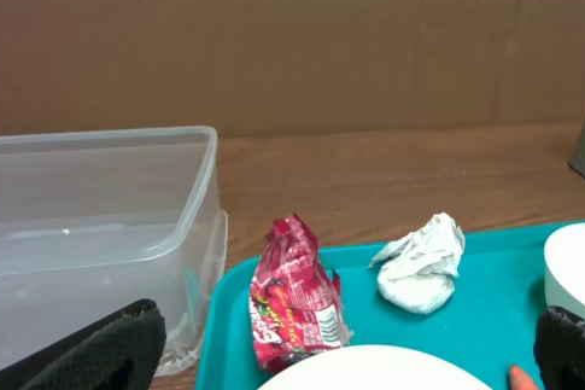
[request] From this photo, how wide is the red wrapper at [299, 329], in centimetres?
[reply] roughly 7.0 centimetres
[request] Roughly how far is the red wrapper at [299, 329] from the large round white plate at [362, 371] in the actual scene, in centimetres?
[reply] roughly 5.0 centimetres
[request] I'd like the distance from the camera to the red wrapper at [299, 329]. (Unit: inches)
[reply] roughly 10.4 inches
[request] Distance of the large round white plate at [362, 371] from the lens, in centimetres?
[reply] roughly 24.3 centimetres
